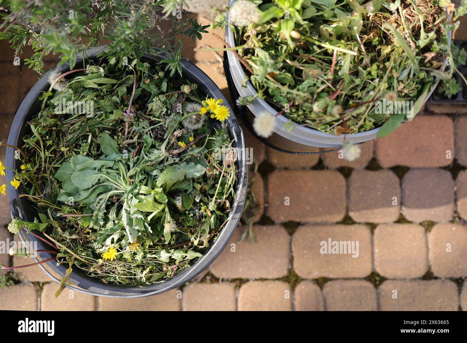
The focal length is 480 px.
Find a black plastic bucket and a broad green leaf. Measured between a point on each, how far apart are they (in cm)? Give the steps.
Black plastic bucket: at (30, 211), depth ≈ 66.3 cm
Broad green leaf: at (128, 224), depth ≈ 61.3 cm
Offset in the image plane ≈ 14.7 cm
Depth offset = 66.3 − 61.3 = 5.0 cm
Distance = √(offset in the image plane² + depth offset²) = √(14.7² + 5.0²) = 15.5 cm
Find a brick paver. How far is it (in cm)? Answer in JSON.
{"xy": [143, 302], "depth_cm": 81.6}
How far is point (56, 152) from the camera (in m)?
0.669
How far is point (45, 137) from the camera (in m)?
0.659
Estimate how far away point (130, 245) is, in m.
0.628
